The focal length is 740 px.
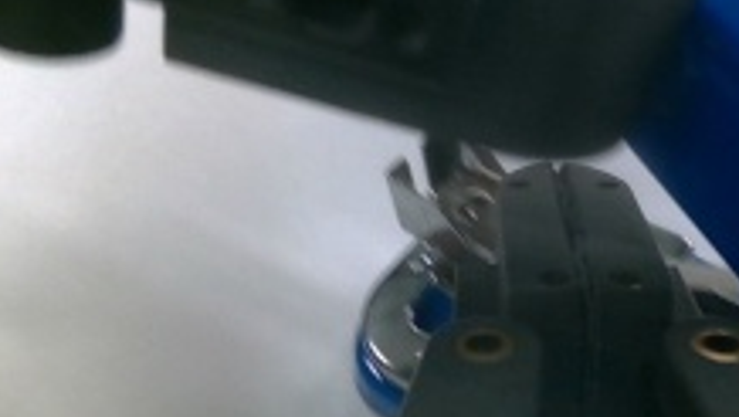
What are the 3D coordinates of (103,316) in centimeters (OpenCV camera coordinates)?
(-6.0, 2.5, 18.2)

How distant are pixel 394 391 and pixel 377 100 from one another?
9.4 centimetres

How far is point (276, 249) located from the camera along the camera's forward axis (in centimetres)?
18.1

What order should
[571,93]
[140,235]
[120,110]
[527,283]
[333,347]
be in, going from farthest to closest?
[120,110] > [140,235] > [333,347] > [527,283] > [571,93]

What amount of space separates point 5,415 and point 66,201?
6.5cm

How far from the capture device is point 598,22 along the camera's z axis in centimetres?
4.3

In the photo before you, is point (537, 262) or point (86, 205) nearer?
point (537, 262)

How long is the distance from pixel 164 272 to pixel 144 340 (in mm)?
19

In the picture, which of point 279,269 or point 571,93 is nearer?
point 571,93

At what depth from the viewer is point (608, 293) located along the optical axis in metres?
0.09

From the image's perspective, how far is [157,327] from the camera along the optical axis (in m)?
0.17

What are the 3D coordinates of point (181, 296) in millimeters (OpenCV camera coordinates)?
(-42, 20, 180)

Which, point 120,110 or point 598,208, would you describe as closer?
point 598,208

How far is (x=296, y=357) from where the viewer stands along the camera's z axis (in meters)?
0.16

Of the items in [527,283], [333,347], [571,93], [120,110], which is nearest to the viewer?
[571,93]

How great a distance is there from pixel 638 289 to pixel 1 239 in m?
0.18

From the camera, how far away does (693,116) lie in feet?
0.21

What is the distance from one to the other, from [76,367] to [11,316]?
2.8 cm

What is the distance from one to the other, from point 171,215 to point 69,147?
0.06 meters

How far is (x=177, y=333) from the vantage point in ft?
0.56

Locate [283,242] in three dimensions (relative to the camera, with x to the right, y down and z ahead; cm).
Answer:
(-2.0, 0.8, 18.3)

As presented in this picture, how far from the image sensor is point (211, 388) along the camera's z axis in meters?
0.16

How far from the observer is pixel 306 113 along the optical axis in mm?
216
